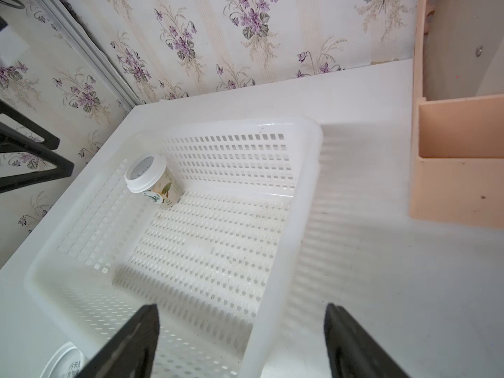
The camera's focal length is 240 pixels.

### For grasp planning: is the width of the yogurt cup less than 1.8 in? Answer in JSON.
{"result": false}

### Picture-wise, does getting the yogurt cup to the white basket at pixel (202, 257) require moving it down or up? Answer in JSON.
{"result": "down"}

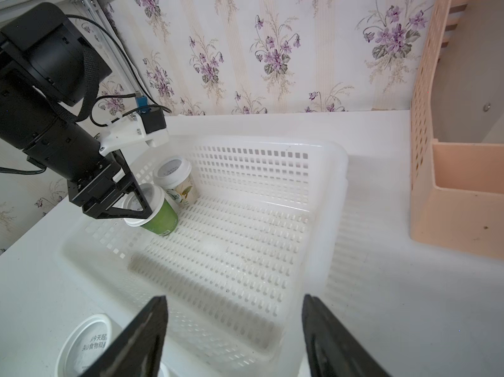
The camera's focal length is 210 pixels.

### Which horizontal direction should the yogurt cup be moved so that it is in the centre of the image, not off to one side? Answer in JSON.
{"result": "right"}

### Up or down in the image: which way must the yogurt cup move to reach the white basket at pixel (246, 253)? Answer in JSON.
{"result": "down"}

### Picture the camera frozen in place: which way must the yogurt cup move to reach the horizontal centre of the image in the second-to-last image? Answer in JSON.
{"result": "right"}

